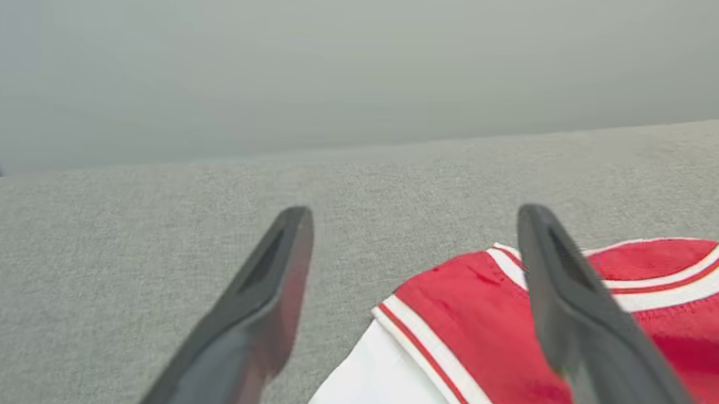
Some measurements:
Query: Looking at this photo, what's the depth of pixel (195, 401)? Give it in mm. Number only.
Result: 67
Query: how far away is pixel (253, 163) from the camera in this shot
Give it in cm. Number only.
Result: 41.1
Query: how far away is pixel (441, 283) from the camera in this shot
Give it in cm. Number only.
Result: 28.3
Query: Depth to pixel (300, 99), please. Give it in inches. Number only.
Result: 25.4
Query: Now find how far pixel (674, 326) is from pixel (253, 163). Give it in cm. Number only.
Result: 30.4
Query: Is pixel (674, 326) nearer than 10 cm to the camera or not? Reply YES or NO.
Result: NO
